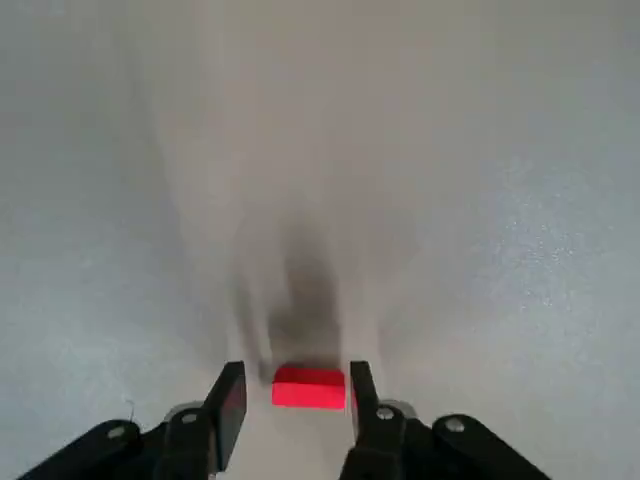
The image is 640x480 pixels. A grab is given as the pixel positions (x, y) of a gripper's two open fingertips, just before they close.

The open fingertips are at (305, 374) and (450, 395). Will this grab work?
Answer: No

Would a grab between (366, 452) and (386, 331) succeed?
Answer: No

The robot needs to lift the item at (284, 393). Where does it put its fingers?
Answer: [[309, 415], [310, 348]]

